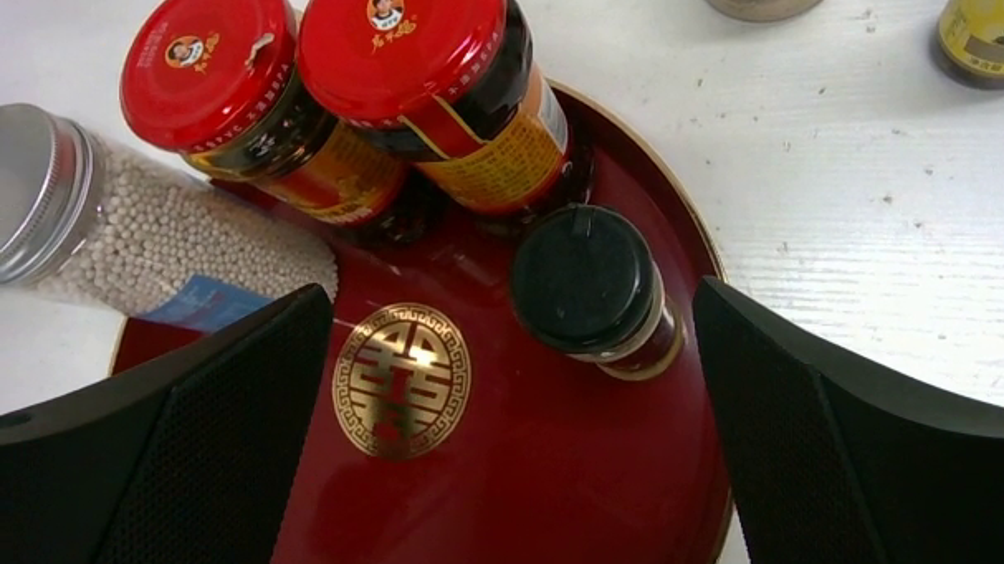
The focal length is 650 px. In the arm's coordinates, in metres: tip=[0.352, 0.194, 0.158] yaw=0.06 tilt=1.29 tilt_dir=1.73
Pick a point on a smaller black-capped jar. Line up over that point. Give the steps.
Smaller black-capped jar: at (586, 280)
Going straight down, the gripper lands at: (547, 321)
Offset right in the image ≈ 0.011 m
Offset up in the image ≈ 0.010 m
Image right, in the arm's axes = (cos(yaw), sin(yaw)) = (cos(0.06), sin(0.06)) = (0.998, 0.060)
Image up, in the arm's axes = (-sin(yaw), cos(yaw)) = (-0.060, 0.998)
Move = offset right × image right + offset up × image up = 0.011 × (0.998, 0.060) + 0.010 × (-0.060, 0.998) = (0.010, 0.011) m
Target = tip + move = (0.352, 0.194) + (0.010, 0.011) = (0.362, 0.205) m
Length of the move = √(0.010² + 0.011²) = 0.015 m
Lined up already (within 0.02 m)? 0.015 < 0.02, so yes
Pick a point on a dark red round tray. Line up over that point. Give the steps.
Dark red round tray: at (480, 465)
Going straight down, the gripper lands at: (547, 321)
Offset right in the image ≈ -0.066 m
Offset up in the image ≈ -0.032 m
Image right, in the arm's axes = (cos(yaw), sin(yaw)) = (cos(0.06), sin(0.06)) = (0.998, 0.060)
Image up, in the arm's axes = (-sin(yaw), cos(yaw)) = (-0.060, 0.998)
Move = offset right × image right + offset up × image up = -0.066 × (0.998, 0.060) + (-0.032) × (-0.060, 0.998) = (-0.064, -0.036) m
Target = tip + move = (0.352, 0.194) + (-0.064, -0.036) = (0.288, 0.158) m
Length of the move = √((-0.064)² + (-0.036)²) = 0.073 m
Lined up already (within 0.02 m)? 0.073 ≥ 0.02, so no
